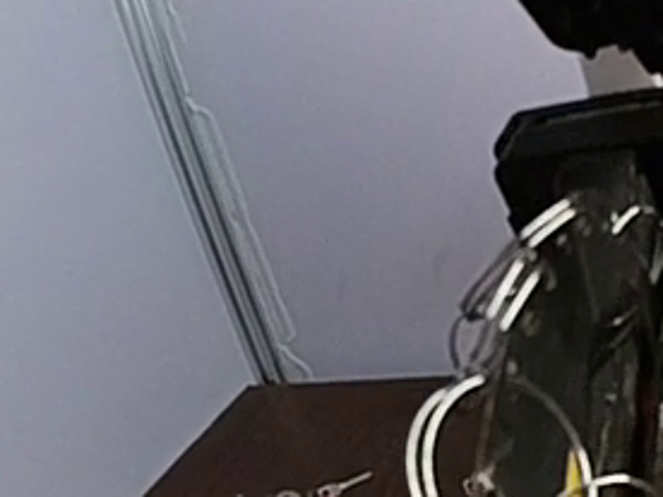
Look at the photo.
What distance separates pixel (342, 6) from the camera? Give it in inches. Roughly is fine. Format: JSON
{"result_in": 33}

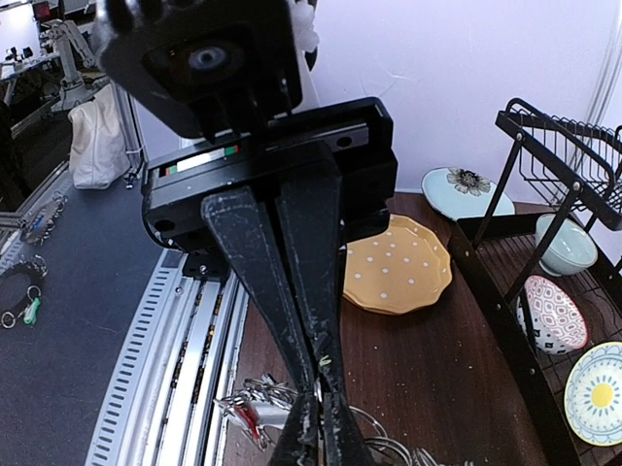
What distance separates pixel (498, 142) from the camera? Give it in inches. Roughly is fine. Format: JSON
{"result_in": 24}

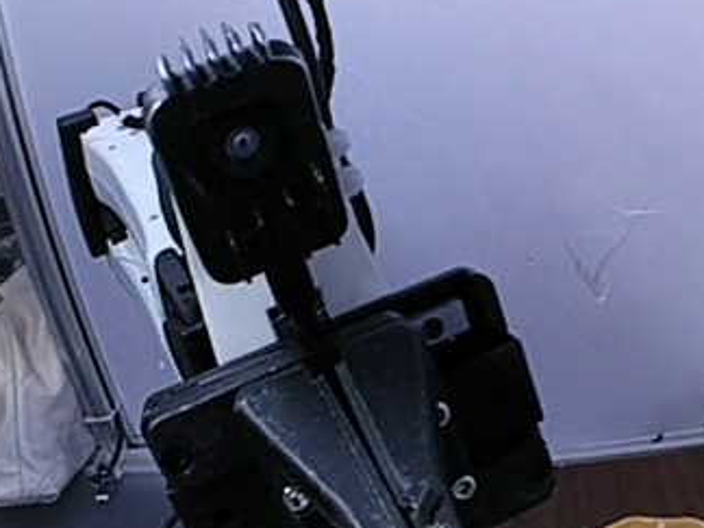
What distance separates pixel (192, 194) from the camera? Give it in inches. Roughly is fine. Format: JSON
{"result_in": 6}

